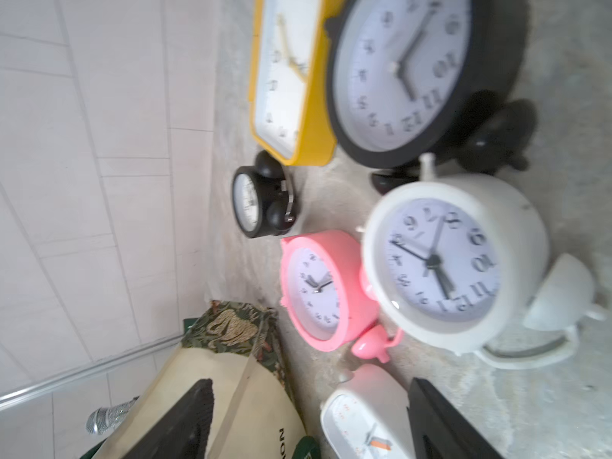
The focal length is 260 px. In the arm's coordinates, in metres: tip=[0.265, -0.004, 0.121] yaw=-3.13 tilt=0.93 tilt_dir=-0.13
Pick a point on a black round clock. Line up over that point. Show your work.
Black round clock: at (426, 59)
Where the gripper would land: (439, 303)
Gap right in the picture ≈ -0.032 m
Gap up in the picture ≈ 0.117 m
Picture right, in the arm's axes = (cos(yaw), sin(yaw)) = (cos(-3.13), sin(-3.13)) = (-1.000, -0.012)
Picture up, in the arm's axes = (-sin(yaw), cos(yaw)) = (0.012, -1.000)
Move = gap right × picture right + gap up × picture up = -0.032 × (-1.000, -0.012) + 0.117 × (0.012, -1.000) = (0.033, -0.117) m
Target = tip + move = (0.265, -0.004) + (0.033, -0.117) = (0.298, -0.121) m
Distance to move = √(0.033² + (-0.117)²) = 0.122 m
Lined up before the move (within 0.02 m)? 0.122 ≥ 0.02, so no
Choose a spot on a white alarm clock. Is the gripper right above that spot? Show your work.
White alarm clock: at (456, 247)
Where the gripper would land: (439, 303)
Gap right in the picture ≈ 0.003 m
Gap up in the picture ≈ 0.033 m
Picture right, in the arm's axes = (cos(yaw), sin(yaw)) = (cos(-3.13), sin(-3.13)) = (-1.000, -0.012)
Picture up, in the arm's axes = (-sin(yaw), cos(yaw)) = (0.012, -1.000)
Move = gap right × picture right + gap up × picture up = 0.003 × (-1.000, -0.012) + 0.033 × (0.012, -1.000) = (-0.003, -0.033) m
Target = tip + move = (0.265, -0.004) + (-0.003, -0.033) = (0.262, -0.037) m
Distance to move = √((-0.003)² + (-0.033)²) = 0.033 m
Lined up (within 0.02 m)? 0.033 ≥ 0.02, so no
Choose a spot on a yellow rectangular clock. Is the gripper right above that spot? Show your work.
Yellow rectangular clock: at (290, 45)
Where the gripper would land: (439, 303)
Gap right in the picture ≈ -0.174 m
Gap up in the picture ≈ 0.156 m
Picture right, in the arm's axes = (cos(yaw), sin(yaw)) = (cos(-3.13), sin(-3.13)) = (-1.000, -0.012)
Picture up, in the arm's axes = (-sin(yaw), cos(yaw)) = (0.012, -1.000)
Move = gap right × picture right + gap up × picture up = -0.174 × (-1.000, -0.012) + 0.156 × (0.012, -1.000) = (0.176, -0.154) m
Target = tip + move = (0.265, -0.004) + (0.176, -0.154) = (0.441, -0.158) m
Distance to move = √(0.176² + (-0.154)²) = 0.234 m
Lined up (within 0.02 m)? 0.234 ≥ 0.02, so no
